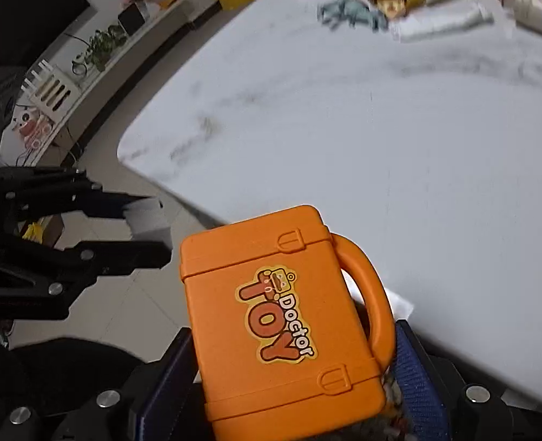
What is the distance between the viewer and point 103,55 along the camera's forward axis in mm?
2032

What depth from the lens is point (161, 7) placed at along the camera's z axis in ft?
7.113

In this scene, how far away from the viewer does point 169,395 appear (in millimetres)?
83

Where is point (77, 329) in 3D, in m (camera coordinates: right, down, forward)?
(-0.989, 0.521, 1.412)

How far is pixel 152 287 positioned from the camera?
1.299m

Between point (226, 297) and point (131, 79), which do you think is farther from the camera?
point (131, 79)

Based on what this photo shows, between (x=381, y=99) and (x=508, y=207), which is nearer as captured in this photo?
(x=508, y=207)

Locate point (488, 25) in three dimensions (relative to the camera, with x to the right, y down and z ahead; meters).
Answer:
(0.244, -0.235, 0.276)

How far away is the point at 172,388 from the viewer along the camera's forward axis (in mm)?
85

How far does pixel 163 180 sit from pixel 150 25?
2.425 meters

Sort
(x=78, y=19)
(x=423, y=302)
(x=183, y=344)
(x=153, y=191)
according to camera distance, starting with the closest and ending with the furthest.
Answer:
1. (x=183, y=344)
2. (x=423, y=302)
3. (x=153, y=191)
4. (x=78, y=19)

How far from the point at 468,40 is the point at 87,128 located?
2.589 meters

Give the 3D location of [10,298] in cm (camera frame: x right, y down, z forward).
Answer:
(-11.4, 3.0, 10.8)

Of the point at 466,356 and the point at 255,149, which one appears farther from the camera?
the point at 255,149

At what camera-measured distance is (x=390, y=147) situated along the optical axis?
0.827 feet

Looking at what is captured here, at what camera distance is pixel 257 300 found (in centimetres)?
10.5

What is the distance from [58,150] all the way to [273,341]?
262.9cm

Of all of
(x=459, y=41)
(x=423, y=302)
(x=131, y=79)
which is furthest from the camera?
(x=131, y=79)

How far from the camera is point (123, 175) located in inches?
69.72

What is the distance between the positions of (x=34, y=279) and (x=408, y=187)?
0.786 ft

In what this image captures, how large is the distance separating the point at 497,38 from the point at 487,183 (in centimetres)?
20.7

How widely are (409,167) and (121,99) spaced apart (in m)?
2.645

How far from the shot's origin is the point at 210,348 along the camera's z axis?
0.325ft
